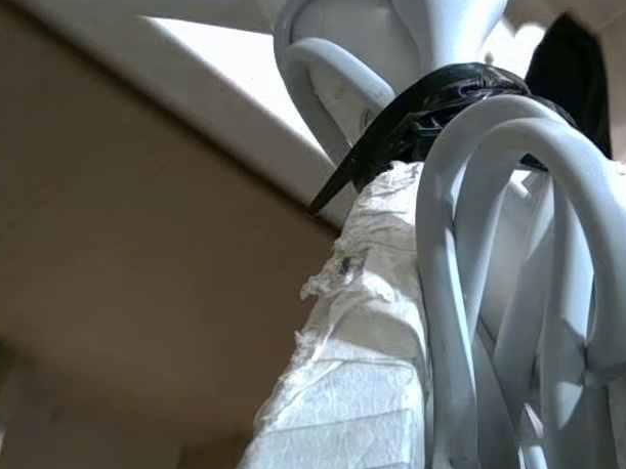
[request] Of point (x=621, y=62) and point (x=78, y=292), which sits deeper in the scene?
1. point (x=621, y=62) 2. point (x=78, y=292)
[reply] 1
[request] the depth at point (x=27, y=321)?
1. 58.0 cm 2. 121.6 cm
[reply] 1
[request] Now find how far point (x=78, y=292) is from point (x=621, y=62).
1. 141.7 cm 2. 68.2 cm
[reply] 2
